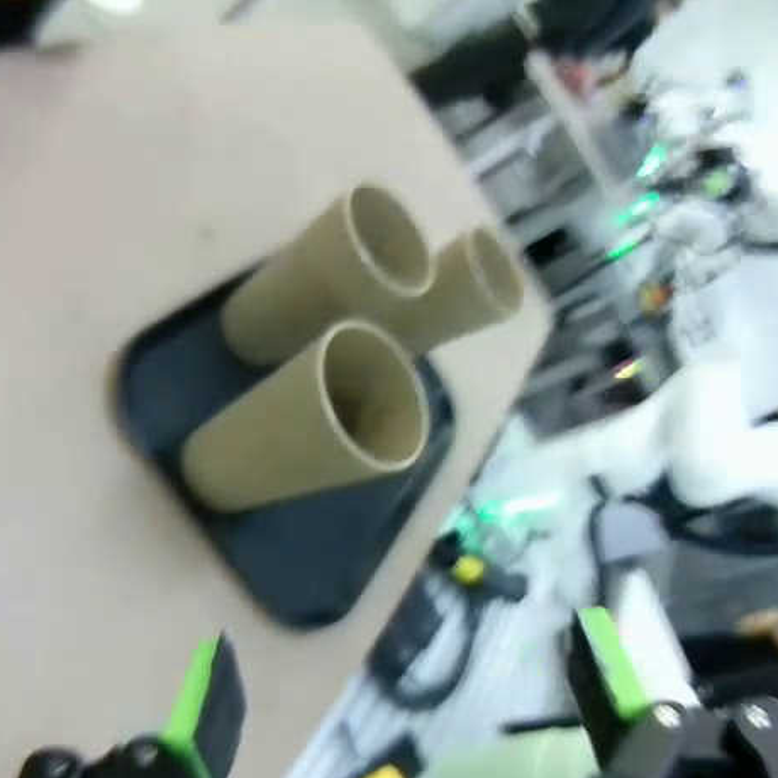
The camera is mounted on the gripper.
how wide is the cups at pixel <311, 422>, more than 40 mm? Answer yes or no.
yes
